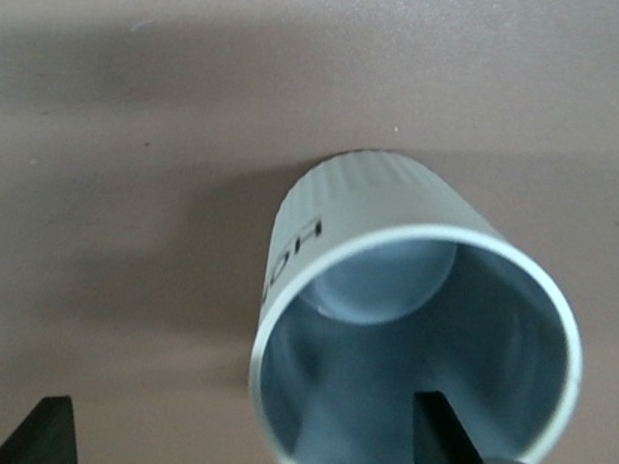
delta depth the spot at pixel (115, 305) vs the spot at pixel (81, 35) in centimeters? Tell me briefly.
Estimated 4.1 centimeters.
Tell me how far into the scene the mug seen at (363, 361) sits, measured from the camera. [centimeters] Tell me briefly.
It's about 21.9 centimeters away.
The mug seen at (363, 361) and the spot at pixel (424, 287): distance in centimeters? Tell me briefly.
Around 4.0 centimeters.
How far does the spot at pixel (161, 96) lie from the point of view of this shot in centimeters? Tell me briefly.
Around 20.6 centimeters.
